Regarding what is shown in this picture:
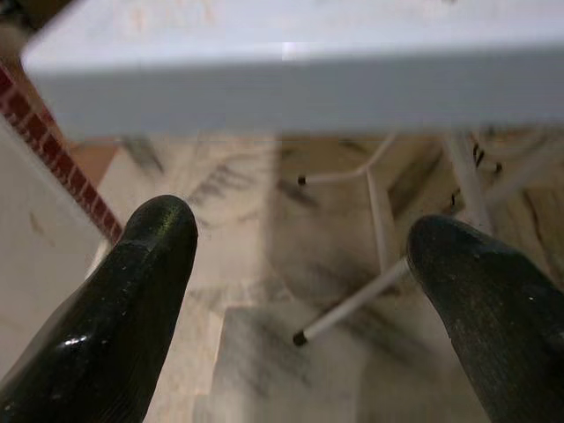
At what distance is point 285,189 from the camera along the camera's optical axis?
3.734ft

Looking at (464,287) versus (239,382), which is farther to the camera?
(239,382)

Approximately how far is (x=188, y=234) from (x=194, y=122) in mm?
112

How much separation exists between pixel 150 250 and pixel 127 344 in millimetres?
19

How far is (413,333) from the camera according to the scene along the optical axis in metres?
0.828

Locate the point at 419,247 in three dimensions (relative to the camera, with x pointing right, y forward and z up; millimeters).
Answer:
(37, 98, -9)

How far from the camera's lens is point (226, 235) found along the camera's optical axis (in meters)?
1.044

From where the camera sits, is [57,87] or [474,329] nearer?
[474,329]

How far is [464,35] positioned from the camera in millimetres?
154

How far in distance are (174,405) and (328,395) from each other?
13.10 inches

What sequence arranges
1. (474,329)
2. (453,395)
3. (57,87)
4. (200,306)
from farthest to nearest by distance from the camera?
(200,306) → (453,395) → (57,87) → (474,329)

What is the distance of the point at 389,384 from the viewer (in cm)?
77.8

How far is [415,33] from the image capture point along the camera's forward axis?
6.25 inches

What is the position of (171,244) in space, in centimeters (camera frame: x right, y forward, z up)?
(-2.5, 8.1, -0.7)

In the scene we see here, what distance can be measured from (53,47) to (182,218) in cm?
15.8

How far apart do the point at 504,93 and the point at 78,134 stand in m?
0.221

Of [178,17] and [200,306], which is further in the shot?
[200,306]

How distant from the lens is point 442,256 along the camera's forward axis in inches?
3.39

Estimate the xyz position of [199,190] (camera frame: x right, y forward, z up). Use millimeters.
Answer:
(-273, 1171, 70)

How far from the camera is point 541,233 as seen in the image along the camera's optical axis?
37.35 inches

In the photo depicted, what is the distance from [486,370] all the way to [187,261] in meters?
0.071

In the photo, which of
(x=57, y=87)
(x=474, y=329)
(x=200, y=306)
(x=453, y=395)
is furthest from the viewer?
(x=200, y=306)

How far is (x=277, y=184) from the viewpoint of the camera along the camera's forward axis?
3.792 ft
